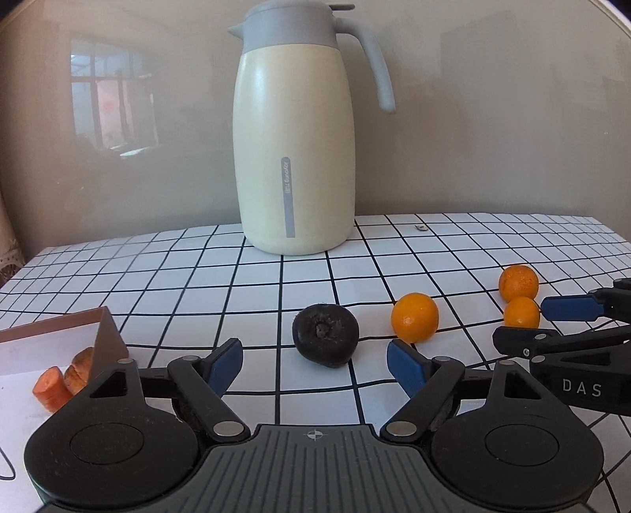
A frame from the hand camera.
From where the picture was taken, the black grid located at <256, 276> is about 28.2 centimetres away.
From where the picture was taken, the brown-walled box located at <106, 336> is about 15.3 centimetres away.
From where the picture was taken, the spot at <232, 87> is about 32.7 centimetres away.
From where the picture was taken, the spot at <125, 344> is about 18.3 centimetres away.
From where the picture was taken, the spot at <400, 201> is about 42.3 centimetres away.
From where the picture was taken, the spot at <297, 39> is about 20.8 centimetres away.
